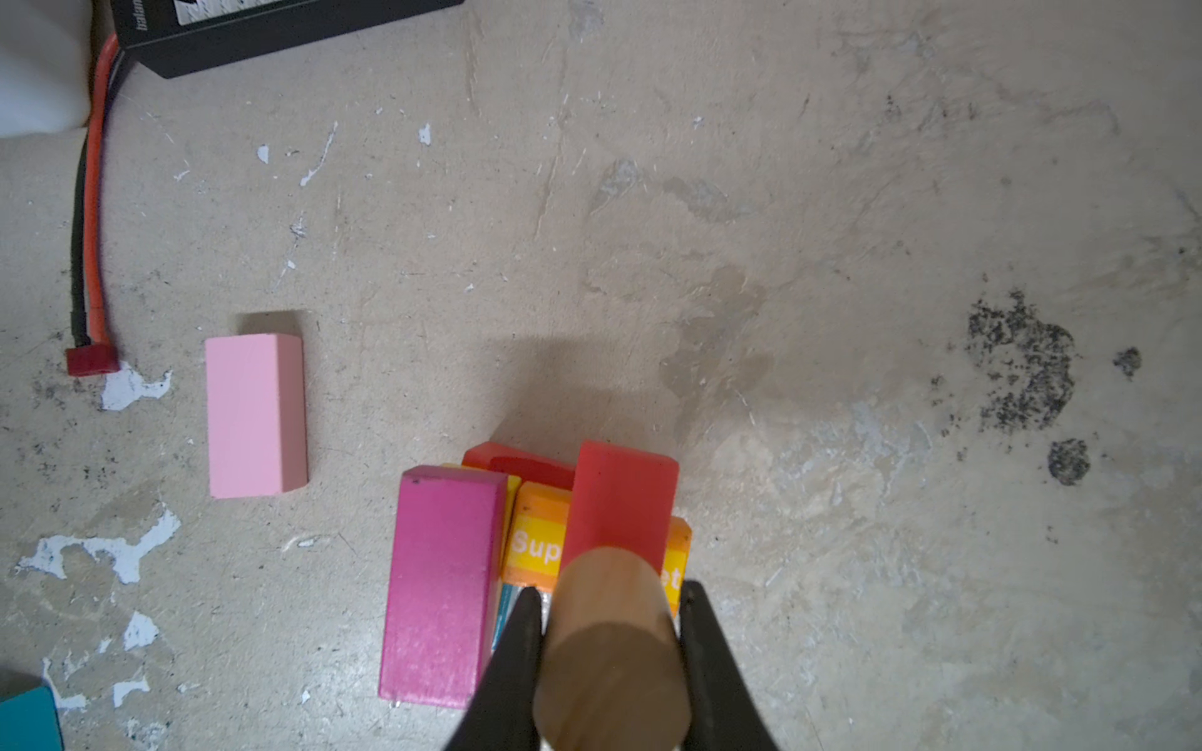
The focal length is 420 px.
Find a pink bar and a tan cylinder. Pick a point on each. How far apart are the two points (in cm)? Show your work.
Pink bar: at (255, 417), depth ≈ 16.7 cm
Tan cylinder: at (611, 649), depth ≈ 7.3 cm
Gap across the image ≈ 14.1 cm
Depth gap = 16.7 − 7.3 = 9.4 cm
Straight-line distance = √(gap across the image² + depth gap²) = √(14.1² + 9.4²) = 16.9 cm
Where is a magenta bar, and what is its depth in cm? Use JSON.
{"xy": [442, 586], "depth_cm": 12.0}
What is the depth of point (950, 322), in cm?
18.3
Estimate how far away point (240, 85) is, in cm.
18.7
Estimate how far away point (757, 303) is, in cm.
18.3
